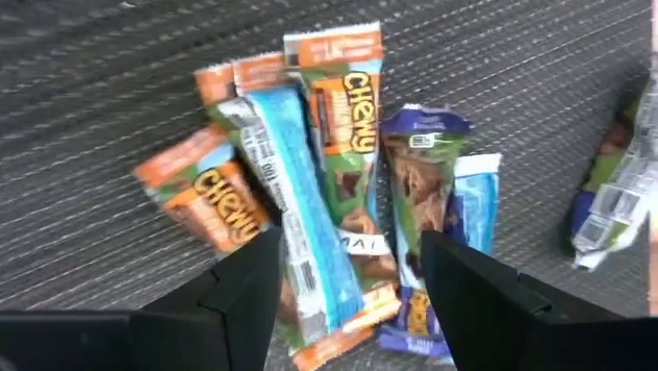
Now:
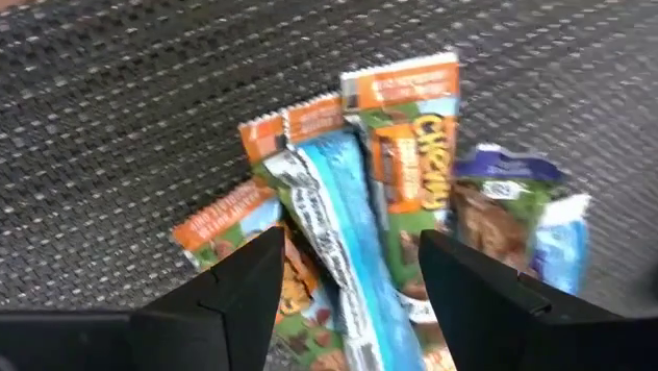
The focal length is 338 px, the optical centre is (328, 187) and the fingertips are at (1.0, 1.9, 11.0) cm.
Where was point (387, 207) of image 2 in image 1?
[324, 150]
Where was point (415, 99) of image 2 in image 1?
[347, 60]
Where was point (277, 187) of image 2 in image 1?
[229, 128]
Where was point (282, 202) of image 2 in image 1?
[234, 143]
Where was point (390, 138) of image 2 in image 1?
[325, 90]
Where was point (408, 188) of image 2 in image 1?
[341, 133]
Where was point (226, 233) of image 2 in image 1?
[185, 172]
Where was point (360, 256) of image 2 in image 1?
[301, 190]
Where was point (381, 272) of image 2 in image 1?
[320, 209]
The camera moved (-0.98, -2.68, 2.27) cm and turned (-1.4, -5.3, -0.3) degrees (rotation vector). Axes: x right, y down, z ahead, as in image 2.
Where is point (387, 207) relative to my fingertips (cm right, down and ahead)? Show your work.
In image 1: (324, 150)
Lens distortion: small
Corrected for the turn = (324, 150) rotated by (1.4, 5.3, 0.3) degrees = (356, 142)
Parallax in y = 142 - 207 = -65 px
Pixels from centre = 142 - 187 = -45 px
Depth = (focal length * move down - pixels from centre * move ahead) / parallax = (338 * (-2.68) - (-45) * 2.27) / (-65) = (-905.84 - (-102.15)) / (-65) = -803.69 / (-65) = 12.4 cm
Right of the camera = (x - centre x) * depth / focal length = (387 - 328) * 12.4 / 338 = 2.2 cm
Down from the camera = (y - centre y) * depth / focal length = (207 - 187) * 12.4 / 338 = 0.7 cm
From the fingertips = (right, down, depth) - fingertips = (2.2, 0.7, 12.4) - (1.0, 1.9, 11.0) = (1.2, -1.2, 1.4) cm
Between the fingers? no
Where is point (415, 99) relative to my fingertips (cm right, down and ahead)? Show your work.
In image 1: (347, 60)
Lens distortion: small
Corrected for the turn = (347, 60) rotated by (1.4, 5.3, 0.3) degrees = (380, 49)
Parallax in y = 49 - 99 = -50 px
Pixels from centre = 49 - 187 = -138 px
Depth = (focal length * move down - pixels from centre * move ahead) / parallax = (338 * (-2.68) - (-138) * 2.27) / (-50) = (-905.84 - (-313.26)) / (-50) = -592.58 / (-50) = 11.9 cm
Right of the camera = (x - centre x) * depth / focal length = (415 - 328) * 11.9 / 338 = 3.1 cm
Down from the camera = (y - centre y) * depth / focal length = (99 - 187) * 11.9 / 338 = -3.1 cm
From the fingertips = (right, down, depth) - fingertips = (3.1, -3.1, 11.9) - (1.0, 1.9, 11.0) = (2.1, -5.0, 0.9) cm
Between the fingers? no
